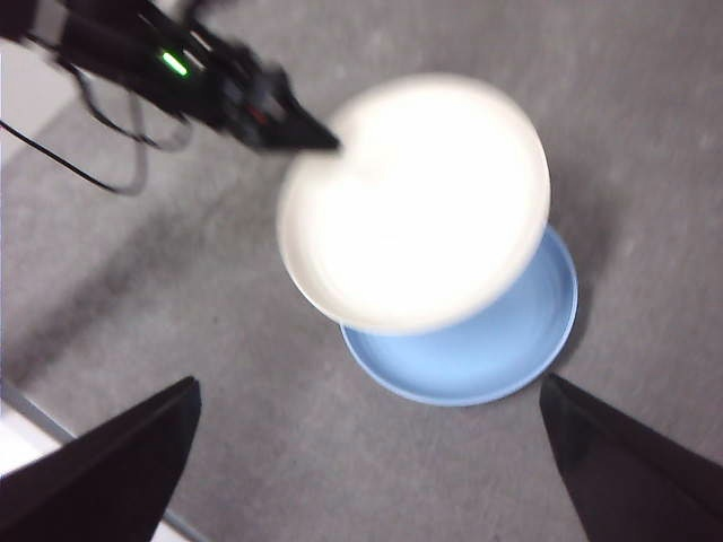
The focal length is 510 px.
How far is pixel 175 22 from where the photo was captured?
1.133 feet

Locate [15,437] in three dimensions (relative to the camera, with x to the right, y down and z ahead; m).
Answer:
(-0.336, 0.159, 0.482)

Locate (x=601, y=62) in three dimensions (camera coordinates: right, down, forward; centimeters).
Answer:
(25.5, -22.9, 56.6)

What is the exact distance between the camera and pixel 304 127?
38.7 centimetres

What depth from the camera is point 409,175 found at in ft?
1.294

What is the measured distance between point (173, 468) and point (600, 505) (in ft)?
0.283

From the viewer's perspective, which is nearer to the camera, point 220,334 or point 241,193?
point 220,334

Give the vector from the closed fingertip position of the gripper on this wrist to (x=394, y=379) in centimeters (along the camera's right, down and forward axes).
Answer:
(1.9, 6.0, 28.8)

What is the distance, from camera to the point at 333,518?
38.0 cm

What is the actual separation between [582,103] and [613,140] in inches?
2.46

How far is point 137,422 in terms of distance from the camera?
0.320 feet

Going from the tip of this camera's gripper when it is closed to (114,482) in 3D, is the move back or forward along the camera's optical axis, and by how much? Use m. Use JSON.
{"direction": "back", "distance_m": 0.035}

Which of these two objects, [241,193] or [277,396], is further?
[241,193]

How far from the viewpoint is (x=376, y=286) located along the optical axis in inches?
14.89

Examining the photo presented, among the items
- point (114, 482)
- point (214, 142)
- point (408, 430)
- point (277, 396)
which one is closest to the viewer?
point (114, 482)

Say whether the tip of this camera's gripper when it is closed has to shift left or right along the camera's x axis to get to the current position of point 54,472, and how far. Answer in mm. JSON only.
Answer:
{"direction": "left", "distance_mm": 50}

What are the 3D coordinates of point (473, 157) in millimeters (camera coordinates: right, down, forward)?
(76, -83, 376)

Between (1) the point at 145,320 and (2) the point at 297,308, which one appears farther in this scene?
(1) the point at 145,320

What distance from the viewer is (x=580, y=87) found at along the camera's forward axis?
554mm

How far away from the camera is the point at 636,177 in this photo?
18.77 inches

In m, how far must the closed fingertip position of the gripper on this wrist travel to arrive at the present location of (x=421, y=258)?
0.260

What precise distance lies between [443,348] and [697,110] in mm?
350

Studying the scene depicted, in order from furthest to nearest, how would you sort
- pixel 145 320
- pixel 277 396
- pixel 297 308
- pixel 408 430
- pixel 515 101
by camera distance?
1. pixel 515 101
2. pixel 145 320
3. pixel 297 308
4. pixel 277 396
5. pixel 408 430

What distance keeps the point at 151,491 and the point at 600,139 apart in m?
0.522

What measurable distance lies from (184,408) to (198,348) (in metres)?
0.398

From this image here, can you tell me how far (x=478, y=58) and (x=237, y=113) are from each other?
36.5 centimetres

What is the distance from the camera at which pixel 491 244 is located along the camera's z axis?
36.1 cm
